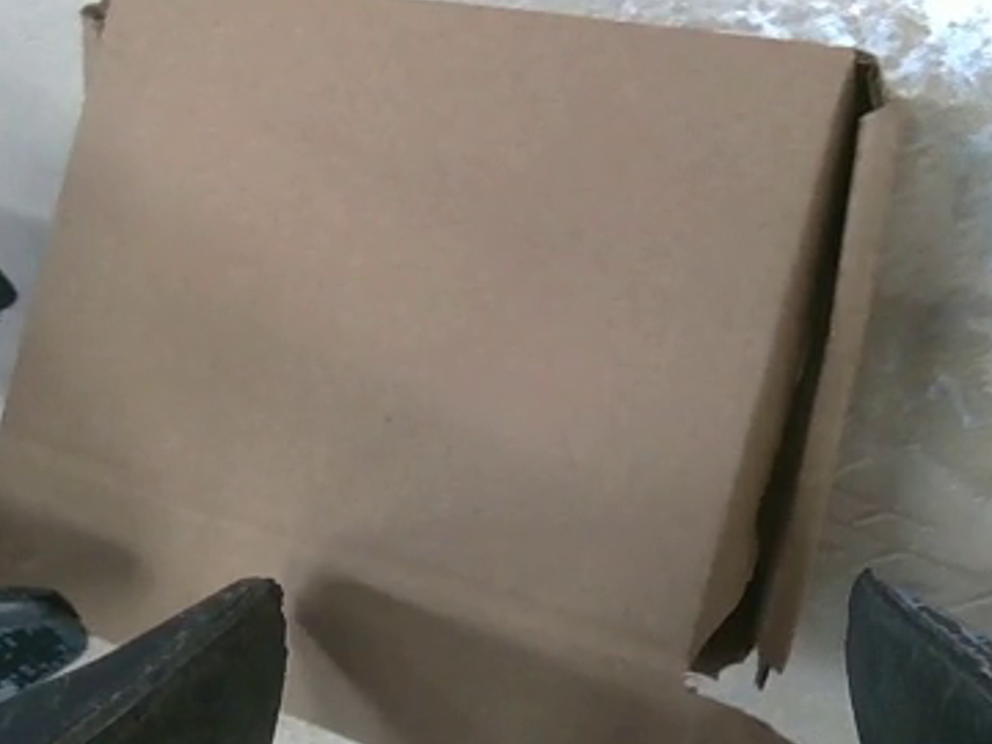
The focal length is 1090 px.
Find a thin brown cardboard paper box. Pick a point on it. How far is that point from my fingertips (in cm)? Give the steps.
Where the fingertips would meet: pixel (559, 599), depth: about 14.9 cm
Thin brown cardboard paper box: pixel (447, 315), depth: about 15.1 cm
Forward = object depth - fingertip depth = 15.1 - 14.9 = 0.2 cm
Right of the fingertips: about -1.6 cm
Down from the fingertips: about -3.9 cm
Distance = sqrt(forward^2 + right^2 + down^2) = sqrt(0.2^2 + (-1.6)^2 + (-3.9)^2) = 4.2 cm
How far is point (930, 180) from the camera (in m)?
0.158
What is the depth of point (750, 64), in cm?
13.8
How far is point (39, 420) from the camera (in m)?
0.174
